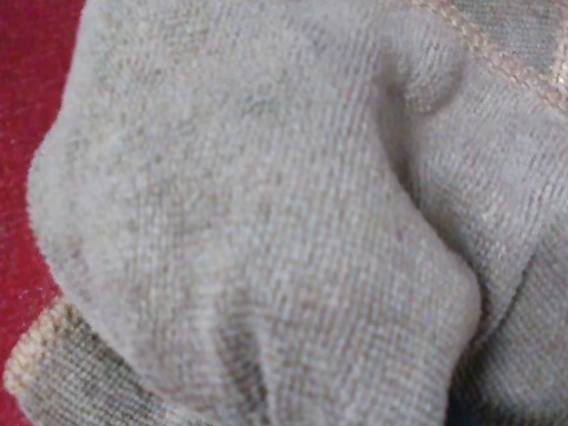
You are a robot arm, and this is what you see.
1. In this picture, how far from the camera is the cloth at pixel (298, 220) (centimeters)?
9.1
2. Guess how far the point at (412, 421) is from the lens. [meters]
0.087
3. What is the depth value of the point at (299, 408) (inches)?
3.4
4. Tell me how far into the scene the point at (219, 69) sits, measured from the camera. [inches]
4.2
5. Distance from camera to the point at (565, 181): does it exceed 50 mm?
yes
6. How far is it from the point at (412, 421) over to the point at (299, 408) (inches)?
0.6
